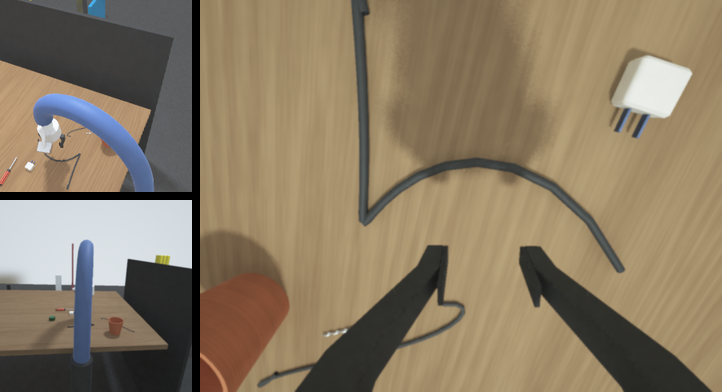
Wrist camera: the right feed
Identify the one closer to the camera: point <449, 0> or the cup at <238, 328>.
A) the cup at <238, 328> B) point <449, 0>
B)

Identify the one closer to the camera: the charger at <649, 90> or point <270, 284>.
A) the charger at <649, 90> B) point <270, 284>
A)

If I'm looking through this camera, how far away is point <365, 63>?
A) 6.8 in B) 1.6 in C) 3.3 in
A)

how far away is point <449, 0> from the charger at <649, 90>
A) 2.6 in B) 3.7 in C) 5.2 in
C)

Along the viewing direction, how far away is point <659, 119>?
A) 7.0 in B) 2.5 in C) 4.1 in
A)

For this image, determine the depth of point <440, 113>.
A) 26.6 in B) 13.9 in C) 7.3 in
C)

